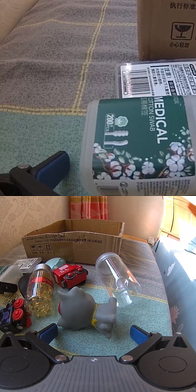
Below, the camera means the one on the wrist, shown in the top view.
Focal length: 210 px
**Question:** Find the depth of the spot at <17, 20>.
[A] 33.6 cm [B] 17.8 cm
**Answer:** A

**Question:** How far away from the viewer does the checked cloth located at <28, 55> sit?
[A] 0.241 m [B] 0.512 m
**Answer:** A

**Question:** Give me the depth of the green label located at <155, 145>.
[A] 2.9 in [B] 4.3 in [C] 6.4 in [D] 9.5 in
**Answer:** B

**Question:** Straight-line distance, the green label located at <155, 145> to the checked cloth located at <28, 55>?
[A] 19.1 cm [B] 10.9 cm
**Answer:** A

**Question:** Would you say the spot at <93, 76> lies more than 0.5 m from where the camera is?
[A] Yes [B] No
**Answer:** B

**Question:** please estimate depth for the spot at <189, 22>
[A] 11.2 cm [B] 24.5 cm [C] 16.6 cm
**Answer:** C

